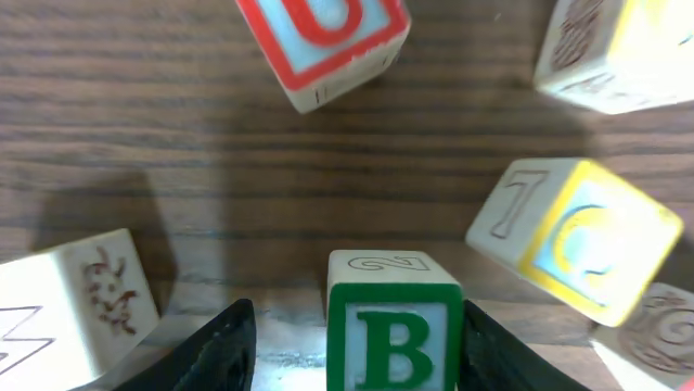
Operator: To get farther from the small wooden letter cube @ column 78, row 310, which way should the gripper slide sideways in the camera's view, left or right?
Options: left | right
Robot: right
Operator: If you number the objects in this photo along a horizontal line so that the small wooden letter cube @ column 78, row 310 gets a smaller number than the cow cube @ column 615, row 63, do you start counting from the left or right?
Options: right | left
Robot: left
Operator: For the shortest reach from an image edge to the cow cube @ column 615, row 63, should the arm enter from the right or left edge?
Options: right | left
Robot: right
